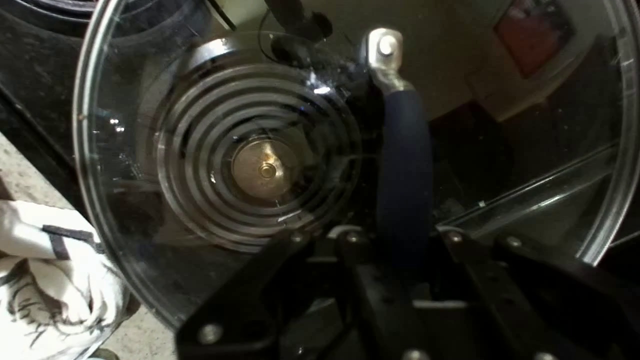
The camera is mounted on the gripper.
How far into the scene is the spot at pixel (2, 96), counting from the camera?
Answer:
about 27.4 cm
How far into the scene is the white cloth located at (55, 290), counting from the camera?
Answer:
about 36.9 cm
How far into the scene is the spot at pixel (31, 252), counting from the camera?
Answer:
about 36.2 cm
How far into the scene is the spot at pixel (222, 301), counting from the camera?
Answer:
about 9.4 cm
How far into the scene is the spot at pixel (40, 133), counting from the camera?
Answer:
about 29.0 cm
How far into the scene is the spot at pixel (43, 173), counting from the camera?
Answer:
about 29.8 cm
